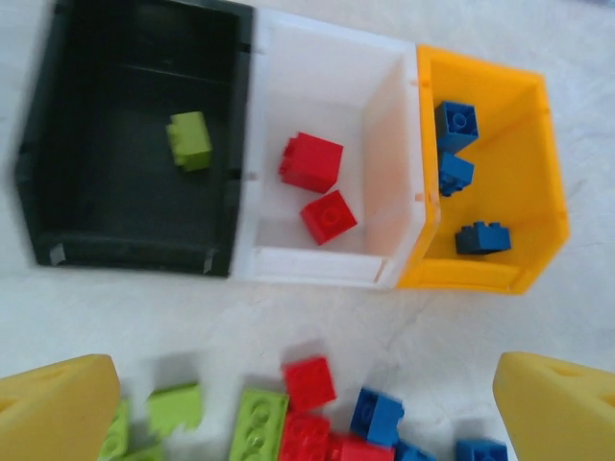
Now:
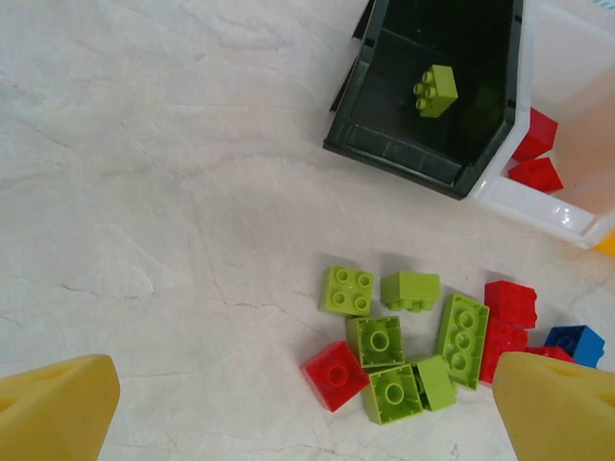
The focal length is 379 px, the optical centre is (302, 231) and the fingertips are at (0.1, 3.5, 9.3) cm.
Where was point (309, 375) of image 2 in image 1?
out of view
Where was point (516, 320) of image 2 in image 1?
[311, 405]
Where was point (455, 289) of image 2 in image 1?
[251, 372]
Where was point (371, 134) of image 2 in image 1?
[88, 243]
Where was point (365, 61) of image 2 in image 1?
[26, 175]
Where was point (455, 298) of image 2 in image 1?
[248, 390]
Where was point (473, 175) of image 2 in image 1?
[221, 257]
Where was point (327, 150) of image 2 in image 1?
[45, 267]
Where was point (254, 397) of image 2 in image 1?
out of view
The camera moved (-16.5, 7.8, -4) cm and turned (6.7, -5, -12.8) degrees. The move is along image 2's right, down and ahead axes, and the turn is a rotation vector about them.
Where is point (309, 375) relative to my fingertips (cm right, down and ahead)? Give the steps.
Match in image 1: out of view, so can't triangulate
Estimated depth ≈ 23.5 cm
Right of the camera = (x - centre x) * depth / focal length = (309 - 302) * 23.5 / 379 = 0.4 cm
Down from the camera = (y - centre y) * depth / focal length = (375 - 231) * 23.5 / 379 = 8.9 cm
From the fingertips = (right, down, depth) - fingertips = (0.4, 8.9, 23.5) - (0.1, 3.5, 9.3) = (0.3, 5.4, 14.2) cm
Is that point where the fingertips would close? no
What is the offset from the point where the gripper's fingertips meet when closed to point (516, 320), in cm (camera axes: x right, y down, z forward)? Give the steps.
Match in image 1: (311, 405)
Lens distortion: small
Corrected for the turn = (311, 405) rotated by (-6.7, 5, 12.8) degrees = (299, 463)
Parallax in x = 299 - 516 = -217 px
Pixels from centre = 299 - 302 = -3 px
Depth = (focal length * move right - pixels from centre * move ahead) / parallax = (379 * (-16.5) - (-3) * (-4)) / (-217) = (-6253.5 - 12) / (-217) = -6265.5 / (-217) = 28.9 cm
Right of the camera ≈ 16.6 cm
Down from the camera ≈ 6.8 cm
From the fingertips = (right, down, depth) - fingertips = (16.6, 6.8, 28.9) - (0.1, 3.5, 9.3) = (16.5, 3.3, 19.6) cm
Is that point where the fingertips would close? no
